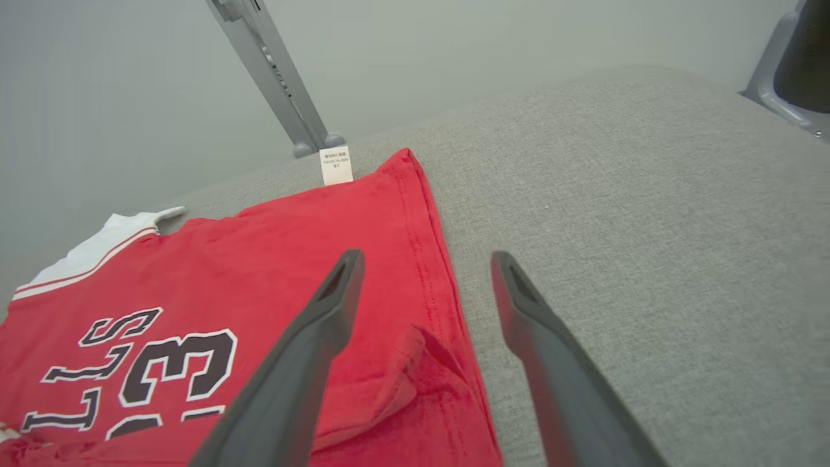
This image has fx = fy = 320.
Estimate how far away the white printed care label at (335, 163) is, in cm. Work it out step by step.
Physical size ≈ 3.2 cm
Opposite edges: (333, 148), (339, 183)
Size in the image = sqrt((339 - 333)^2 + (183 - 148)^2) = 36 px
Depth = focal length * physical size / size in the image = 320 * 3.2 / 36 = 28.4 cm
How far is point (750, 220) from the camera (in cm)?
18.8
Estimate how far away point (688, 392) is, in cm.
14.1
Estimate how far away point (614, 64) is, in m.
0.613
